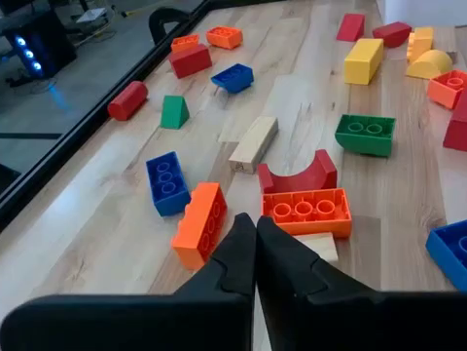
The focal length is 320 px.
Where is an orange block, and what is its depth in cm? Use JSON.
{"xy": [195, 240], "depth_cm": 22.6}
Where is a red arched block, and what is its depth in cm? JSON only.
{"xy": [315, 178], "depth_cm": 26.0}
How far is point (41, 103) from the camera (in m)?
2.802
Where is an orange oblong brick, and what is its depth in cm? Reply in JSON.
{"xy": [225, 37], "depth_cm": 52.4}
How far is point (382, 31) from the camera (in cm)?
41.9
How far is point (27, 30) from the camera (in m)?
3.006
